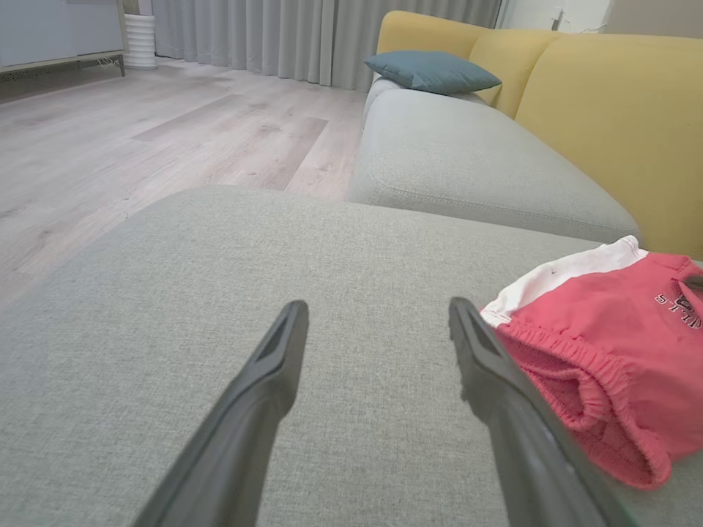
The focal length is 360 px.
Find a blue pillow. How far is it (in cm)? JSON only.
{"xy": [433, 72], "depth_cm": 152.9}
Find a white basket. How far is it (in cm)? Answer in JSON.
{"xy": [140, 23], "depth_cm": 251.4}
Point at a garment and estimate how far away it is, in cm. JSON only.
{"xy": [638, 356], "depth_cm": 19.5}
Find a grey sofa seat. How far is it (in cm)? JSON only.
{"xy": [452, 162], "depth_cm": 69.8}
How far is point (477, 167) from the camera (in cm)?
69.4
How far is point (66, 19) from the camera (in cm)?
184.7
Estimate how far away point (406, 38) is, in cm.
248.6
